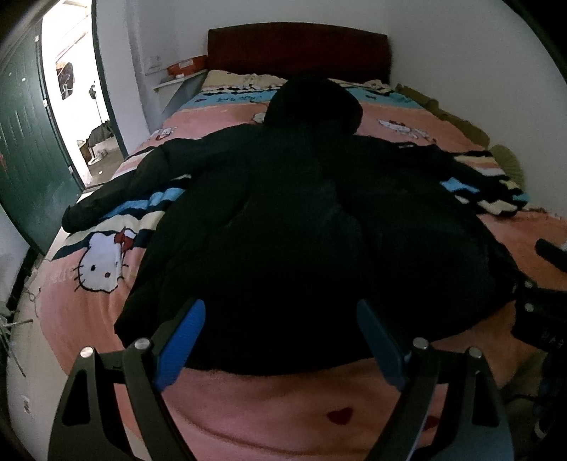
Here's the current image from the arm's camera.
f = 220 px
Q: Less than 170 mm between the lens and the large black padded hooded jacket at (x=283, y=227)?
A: no
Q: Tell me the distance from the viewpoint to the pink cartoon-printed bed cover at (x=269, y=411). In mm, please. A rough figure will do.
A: 172 mm
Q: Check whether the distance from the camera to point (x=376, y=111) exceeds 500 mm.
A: yes
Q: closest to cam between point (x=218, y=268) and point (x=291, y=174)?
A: point (x=218, y=268)
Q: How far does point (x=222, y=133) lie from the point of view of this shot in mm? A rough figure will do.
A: 480 mm
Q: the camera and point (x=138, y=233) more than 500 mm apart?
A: no
